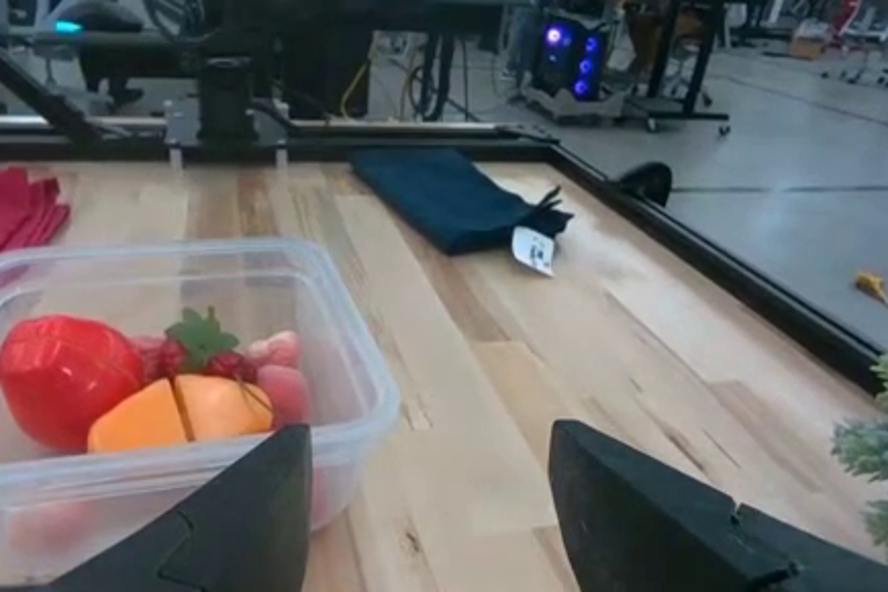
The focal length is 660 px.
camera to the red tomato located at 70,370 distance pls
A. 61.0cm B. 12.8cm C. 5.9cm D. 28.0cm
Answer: D.
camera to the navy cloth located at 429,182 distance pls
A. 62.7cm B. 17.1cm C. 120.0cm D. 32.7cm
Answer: A.
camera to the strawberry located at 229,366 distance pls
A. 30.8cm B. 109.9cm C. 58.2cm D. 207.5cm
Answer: A.
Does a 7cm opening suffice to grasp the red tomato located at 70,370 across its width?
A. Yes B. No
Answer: A.
